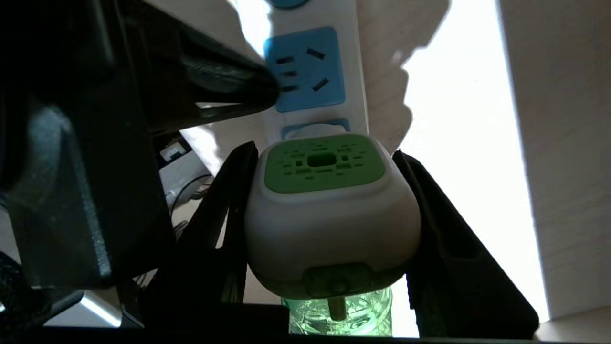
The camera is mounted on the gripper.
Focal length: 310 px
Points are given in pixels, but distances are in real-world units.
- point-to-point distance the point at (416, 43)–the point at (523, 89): 2.9in.
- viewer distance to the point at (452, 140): 8.2in.
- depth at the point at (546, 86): 7.3in.
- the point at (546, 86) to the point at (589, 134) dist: 1.8in.
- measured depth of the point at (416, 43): 7.2in.
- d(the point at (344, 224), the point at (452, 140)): 6.5in.
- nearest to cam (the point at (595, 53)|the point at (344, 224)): The point at (344, 224).
